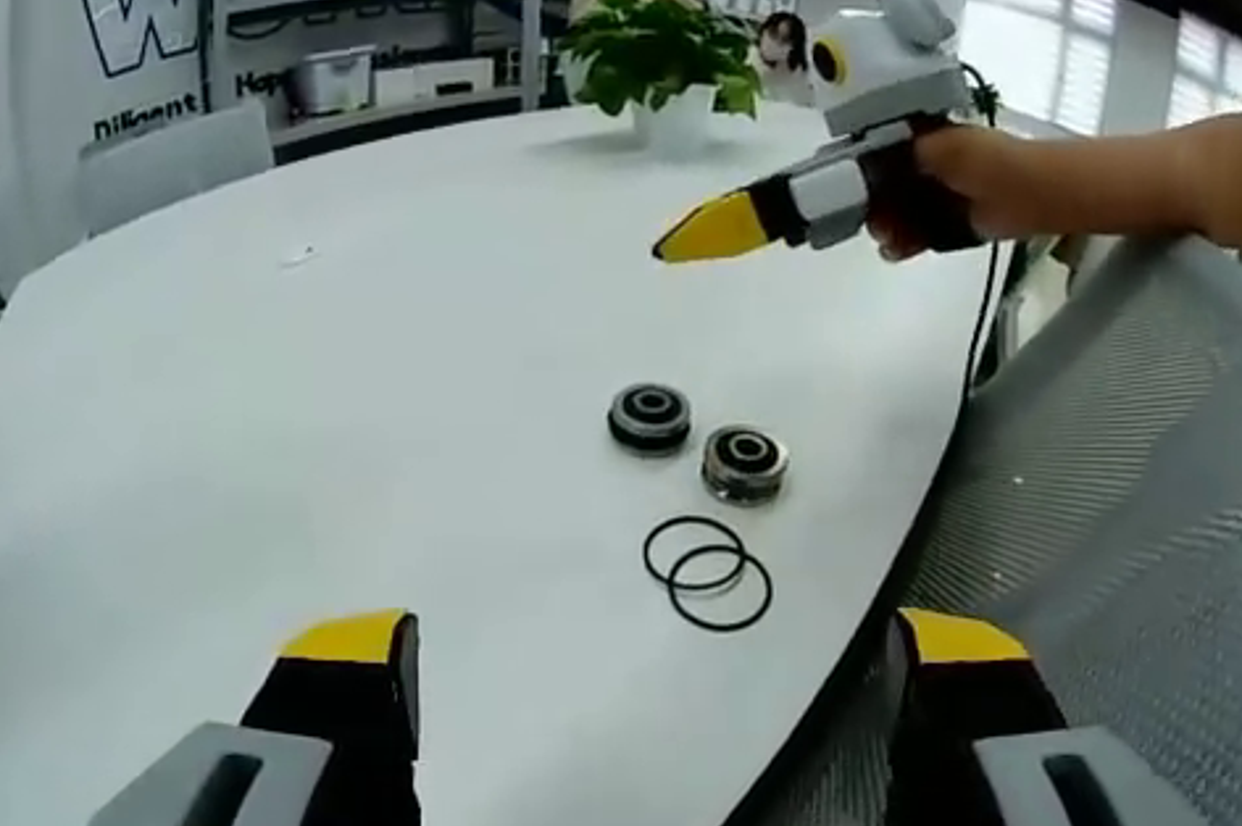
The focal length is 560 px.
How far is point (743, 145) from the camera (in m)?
1.056
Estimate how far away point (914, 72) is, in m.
0.223
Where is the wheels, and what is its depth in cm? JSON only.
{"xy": [653, 422], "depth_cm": 28.6}
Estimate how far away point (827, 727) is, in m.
0.179
